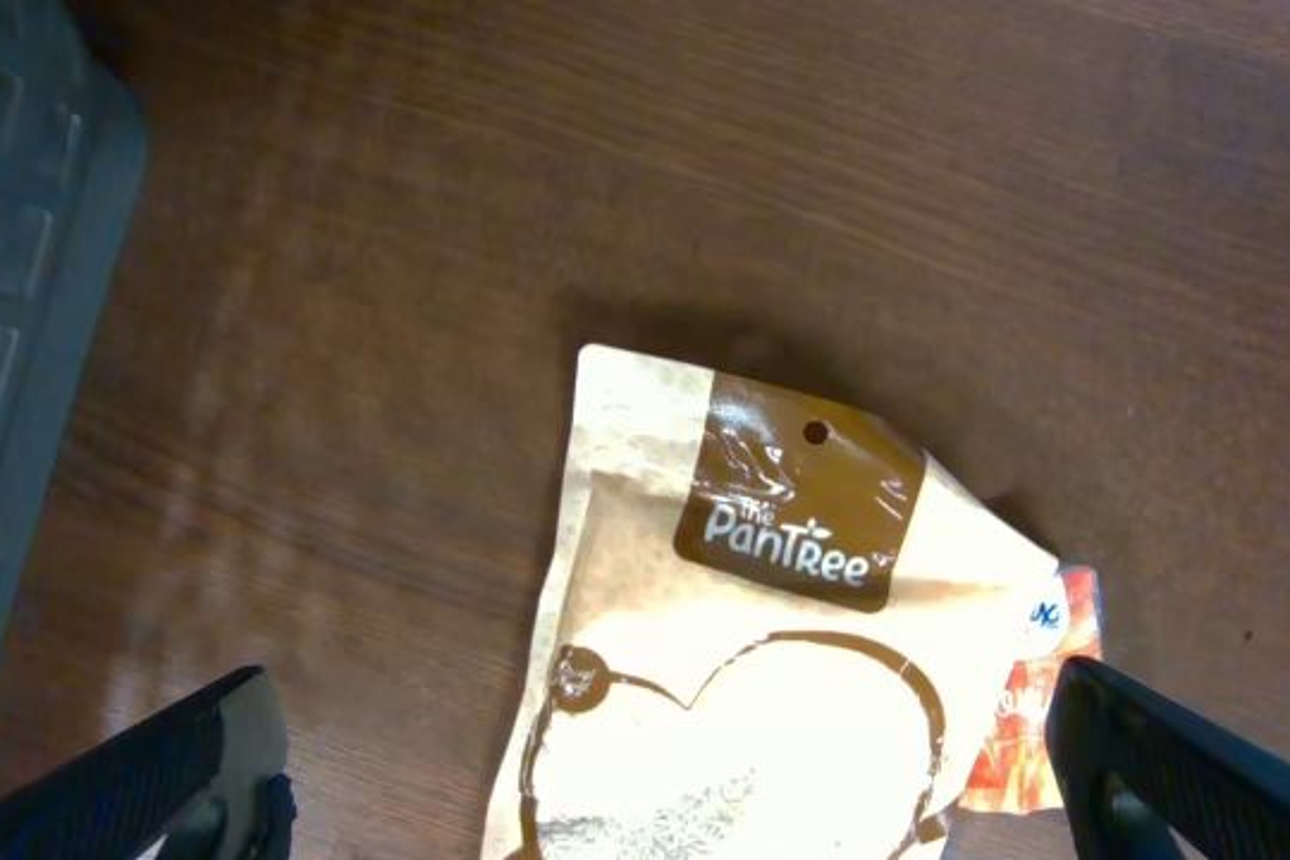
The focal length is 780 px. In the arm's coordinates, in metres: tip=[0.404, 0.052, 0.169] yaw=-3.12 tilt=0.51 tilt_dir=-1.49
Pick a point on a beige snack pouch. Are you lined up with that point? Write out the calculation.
Beige snack pouch: at (777, 641)
Spot straight below the gripper: (684, 562)
Error right in the picture ≈ 0.029 m
Error up in the picture ≈ -0.024 m
Picture right, in the arm's axes = (cos(yaw), sin(yaw)) = (cos(-3.12), sin(-3.12)) = (-1.000, -0.022)
Picture up, in the arm's axes = (-sin(yaw), cos(yaw)) = (0.022, -1.000)
Move = error right * picture right + error up * picture up = 0.029 * (-1.000, -0.022) + (-0.024) * (0.022, -1.000) = (-0.030, 0.023) m
New position = tip + move = (0.404, 0.052) + (-0.030, 0.023) = (0.374, 0.075) m
Distance to move = sqrt((-0.030)^2 + 0.023^2) = 0.038 m
Lined up (within 0.02 m)? 0.038 >= 0.02, so no
